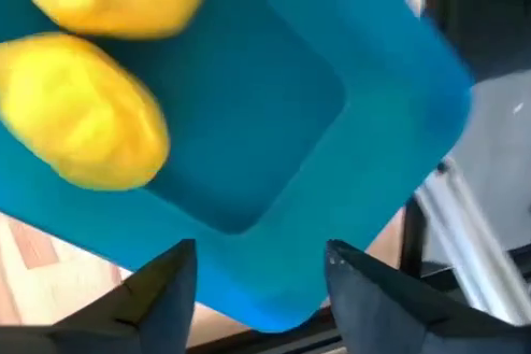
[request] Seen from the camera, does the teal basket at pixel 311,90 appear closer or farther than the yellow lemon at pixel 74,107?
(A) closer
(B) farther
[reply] B
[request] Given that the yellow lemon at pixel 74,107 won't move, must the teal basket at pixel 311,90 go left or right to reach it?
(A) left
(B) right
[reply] A
